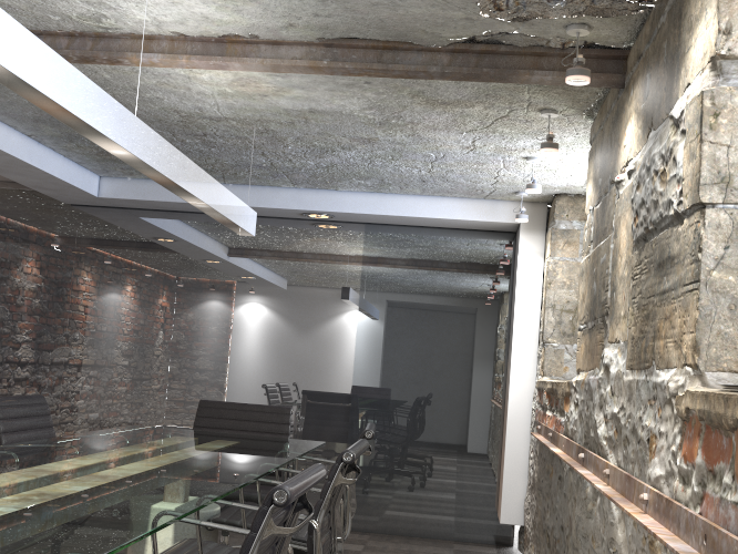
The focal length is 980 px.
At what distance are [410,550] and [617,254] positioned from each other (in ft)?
10.7

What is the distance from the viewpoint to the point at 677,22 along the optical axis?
240cm

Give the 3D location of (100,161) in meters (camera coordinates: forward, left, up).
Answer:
(5.81, 1.59, 0.69)

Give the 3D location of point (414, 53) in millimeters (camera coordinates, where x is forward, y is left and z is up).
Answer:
(3348, -155, 756)

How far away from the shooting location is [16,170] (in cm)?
553

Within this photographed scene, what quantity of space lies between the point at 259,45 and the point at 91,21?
22.5 inches

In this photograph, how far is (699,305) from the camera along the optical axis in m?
1.99

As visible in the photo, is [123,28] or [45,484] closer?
[45,484]

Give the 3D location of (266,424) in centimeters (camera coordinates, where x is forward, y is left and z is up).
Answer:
(480, 50, -73)

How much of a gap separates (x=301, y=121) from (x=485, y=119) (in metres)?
0.85

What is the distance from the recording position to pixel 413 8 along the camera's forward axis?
9.78 feet

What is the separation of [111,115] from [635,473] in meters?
1.67

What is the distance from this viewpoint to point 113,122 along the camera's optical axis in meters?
2.70

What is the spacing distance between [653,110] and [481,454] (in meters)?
3.98

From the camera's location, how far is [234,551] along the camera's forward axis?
3058 millimetres

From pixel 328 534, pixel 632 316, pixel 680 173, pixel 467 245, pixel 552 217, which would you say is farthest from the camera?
pixel 467 245

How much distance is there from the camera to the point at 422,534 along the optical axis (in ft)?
20.6

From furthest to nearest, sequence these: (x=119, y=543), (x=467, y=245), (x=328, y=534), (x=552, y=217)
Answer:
(x=467, y=245) → (x=552, y=217) → (x=328, y=534) → (x=119, y=543)

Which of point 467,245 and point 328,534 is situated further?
point 467,245

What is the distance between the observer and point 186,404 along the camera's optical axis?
6531mm

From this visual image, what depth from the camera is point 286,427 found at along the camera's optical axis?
15.7ft

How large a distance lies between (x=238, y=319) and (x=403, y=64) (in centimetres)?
354
